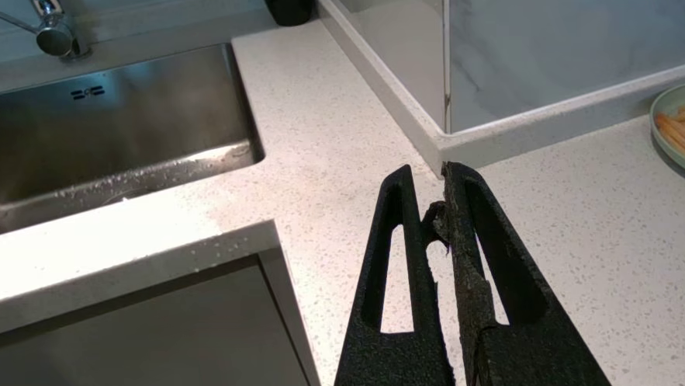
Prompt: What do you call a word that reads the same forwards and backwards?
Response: A palindrome

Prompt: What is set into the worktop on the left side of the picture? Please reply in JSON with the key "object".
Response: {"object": "stainless steel sink"}

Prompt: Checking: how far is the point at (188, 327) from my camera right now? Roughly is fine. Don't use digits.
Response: Sixty centimetres.

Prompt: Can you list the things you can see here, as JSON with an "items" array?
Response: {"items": ["sink", "faucet", "speckled white countertop", "grey cabinet front", "black gripper fingers", "bowl with orange food", "dark object by the back wall", "grey marbled wall panel"]}

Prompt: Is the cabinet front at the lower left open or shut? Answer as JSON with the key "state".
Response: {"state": "shut"}

